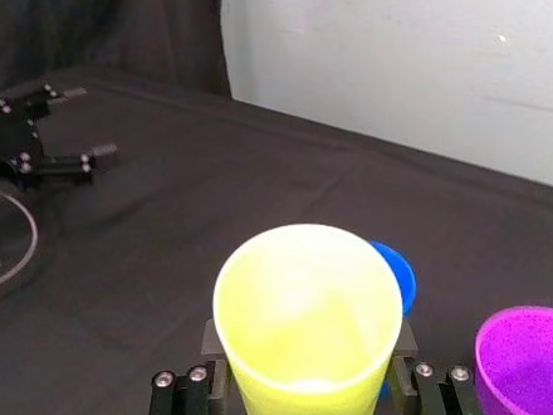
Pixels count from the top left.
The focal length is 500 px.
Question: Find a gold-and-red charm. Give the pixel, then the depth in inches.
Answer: No gold-and-red charm in this image

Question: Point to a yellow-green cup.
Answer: <309, 327>

